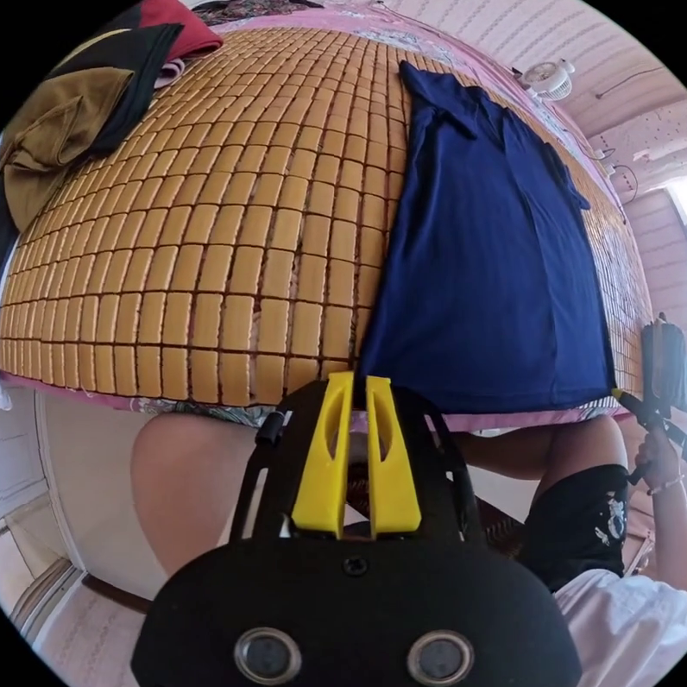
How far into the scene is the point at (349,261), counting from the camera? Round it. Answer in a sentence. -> In camera coordinates, the point at (349,261) has a depth of 8 inches.
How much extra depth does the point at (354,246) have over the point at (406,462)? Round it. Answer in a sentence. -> The extra depth of the point at (354,246) over the point at (406,462) is 5 inches.
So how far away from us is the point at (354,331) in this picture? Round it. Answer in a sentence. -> The point at (354,331) has a depth from the camera of 8 inches.
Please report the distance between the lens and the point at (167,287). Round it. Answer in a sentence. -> Looking through the camera, the point at (167,287) is about 7 inches away.
